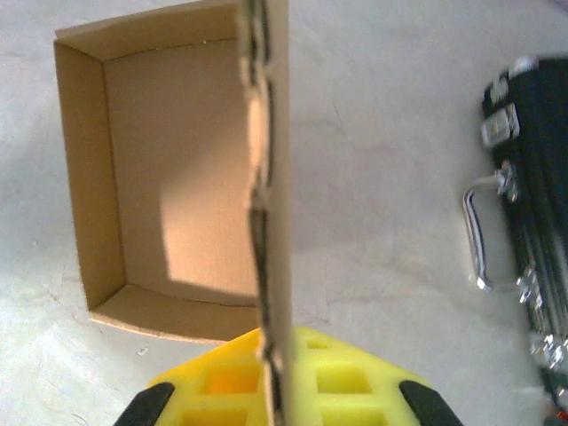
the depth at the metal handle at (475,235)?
31.9 centimetres

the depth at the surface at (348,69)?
35.3 centimetres

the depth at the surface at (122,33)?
22.2 centimetres

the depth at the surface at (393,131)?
34.3 centimetres

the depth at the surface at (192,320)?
24.9 centimetres

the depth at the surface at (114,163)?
27.2 centimetres

